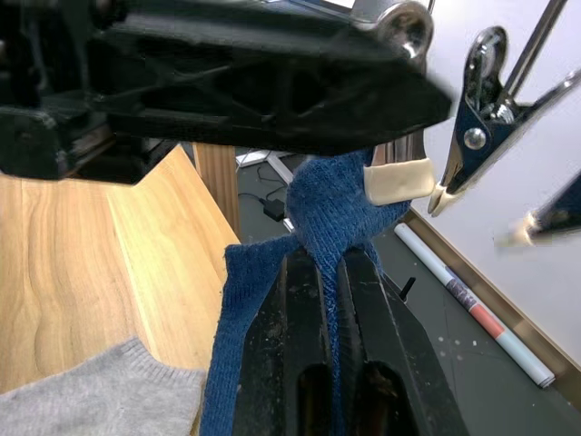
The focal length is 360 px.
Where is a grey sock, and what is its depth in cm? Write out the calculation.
Pixel: (122, 392)
Edges: (22, 386), (200, 386)
Apparent size = 200 - 22 = 178 px
Actual size ≈ 12.2 cm
Depth = focal length * actual size / apparent size = 360 * 12.2 / 178 = 24.7 cm
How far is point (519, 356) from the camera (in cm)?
98.0
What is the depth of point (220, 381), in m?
0.098
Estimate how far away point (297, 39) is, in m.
0.065
